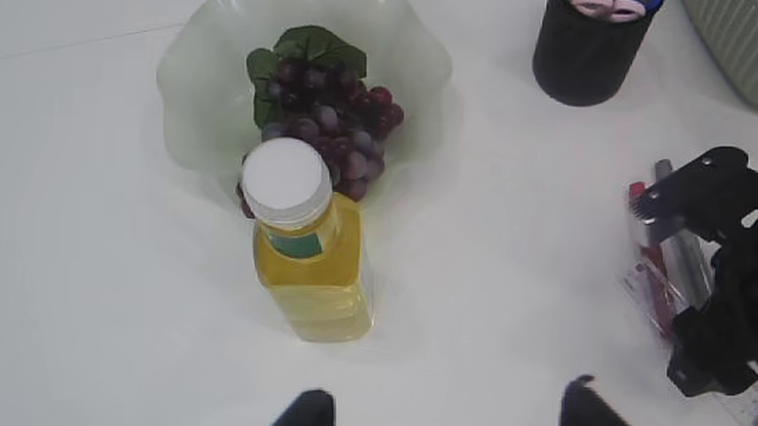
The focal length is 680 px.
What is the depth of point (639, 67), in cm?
58.3
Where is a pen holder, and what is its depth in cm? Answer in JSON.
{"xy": [585, 47], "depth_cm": 50.3}
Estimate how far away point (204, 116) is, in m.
0.522
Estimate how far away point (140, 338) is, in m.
0.493
